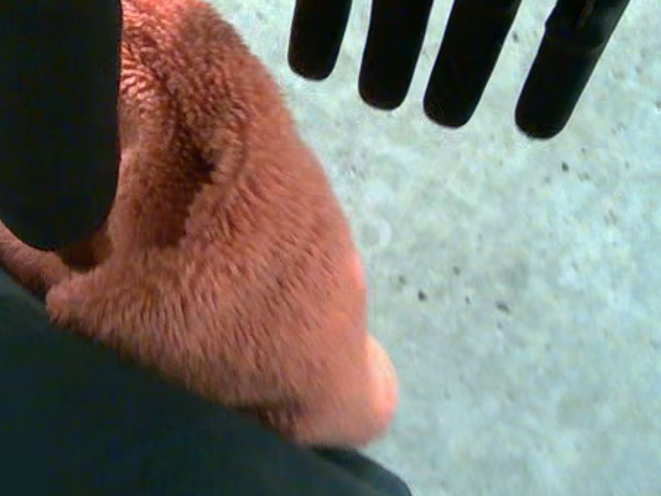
Let me check the distance from the spot at column 394, row 272 to the spot at column 465, row 449. Measure in cm. Number only.
=> 17.2
what depth is the spot at column 595, row 461 at
Measure in cm. Number only.
=> 52.8
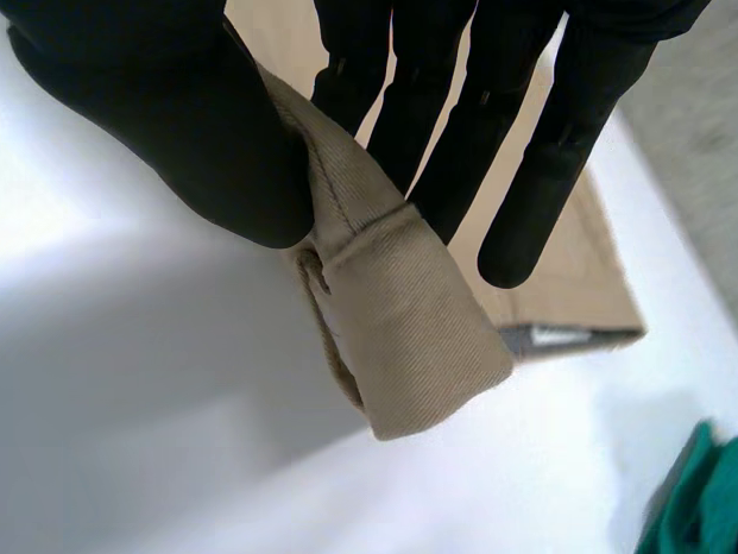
Let me check the distance from the spot at column 468, row 262 to the spot at column 55, row 457. Measure in cm. Number only.
=> 23.2
what depth is the spot at column 704, row 191 at
Measure in cm. Number only.
=> 57.5
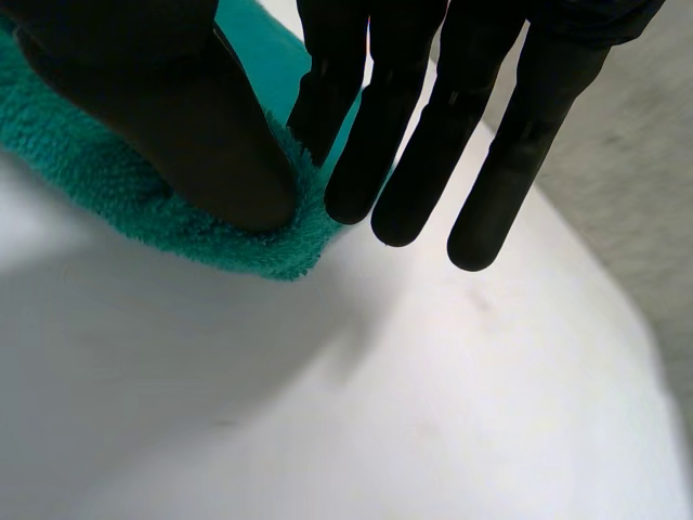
Let me check the distance from the spot at column 138, row 371 to the spot at column 644, row 480. Measure in cm. Number only.
=> 34.4
what depth is the spot at column 365, row 173 at
Measure in cm. Number only.
=> 13.3
